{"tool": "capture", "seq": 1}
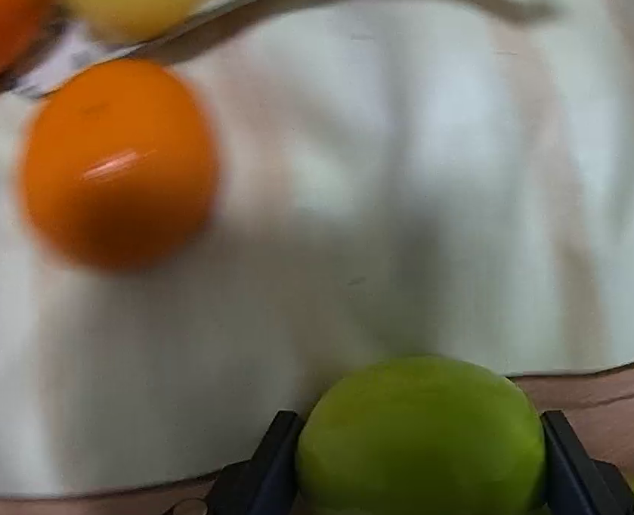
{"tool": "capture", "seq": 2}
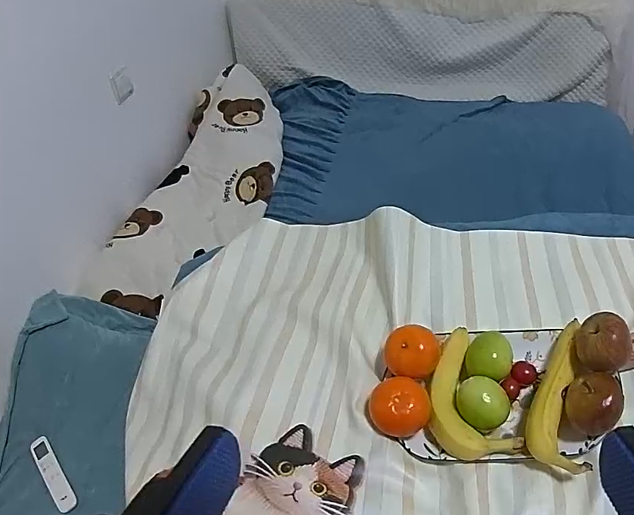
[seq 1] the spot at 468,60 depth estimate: 125 millimetres
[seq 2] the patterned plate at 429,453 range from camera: 443 millimetres
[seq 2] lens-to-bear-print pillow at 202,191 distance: 1380 millimetres
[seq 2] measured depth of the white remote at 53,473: 731 millimetres
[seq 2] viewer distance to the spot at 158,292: 1071 millimetres
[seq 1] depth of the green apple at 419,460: 82 millimetres
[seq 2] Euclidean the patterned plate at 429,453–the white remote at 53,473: 743 millimetres
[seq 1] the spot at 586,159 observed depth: 120 millimetres
